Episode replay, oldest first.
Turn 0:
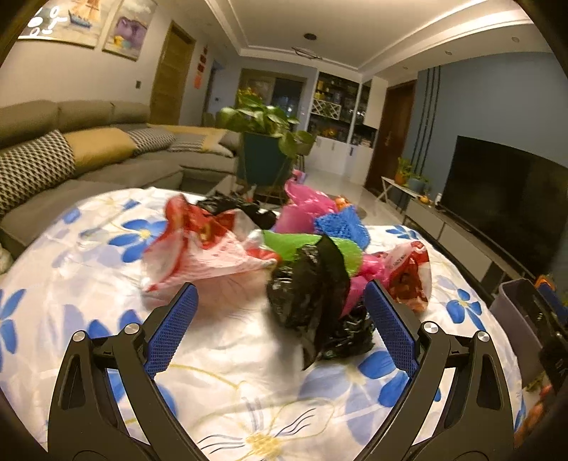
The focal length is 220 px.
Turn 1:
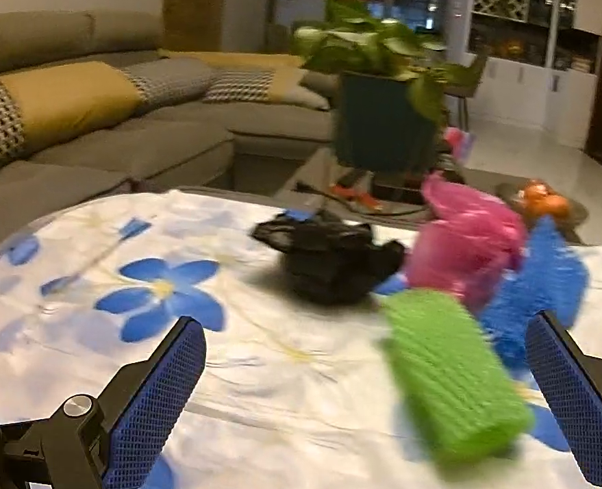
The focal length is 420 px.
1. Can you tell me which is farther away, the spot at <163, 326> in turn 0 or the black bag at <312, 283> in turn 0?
The black bag at <312, 283> in turn 0
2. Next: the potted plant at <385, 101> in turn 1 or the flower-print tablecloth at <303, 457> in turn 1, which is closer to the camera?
The flower-print tablecloth
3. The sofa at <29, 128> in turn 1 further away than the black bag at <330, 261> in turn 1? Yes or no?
Yes
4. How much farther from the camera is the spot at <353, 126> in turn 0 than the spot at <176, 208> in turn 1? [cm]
398.2 cm
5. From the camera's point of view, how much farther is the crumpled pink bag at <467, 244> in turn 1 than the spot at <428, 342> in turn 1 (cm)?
5.7 cm
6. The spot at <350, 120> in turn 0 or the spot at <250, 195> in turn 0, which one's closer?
The spot at <250, 195> in turn 0
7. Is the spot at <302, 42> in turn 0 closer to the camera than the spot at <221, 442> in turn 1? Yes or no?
No
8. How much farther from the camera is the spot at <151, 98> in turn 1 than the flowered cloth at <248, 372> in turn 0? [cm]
161.8 cm
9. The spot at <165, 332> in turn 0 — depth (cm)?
6.9 cm
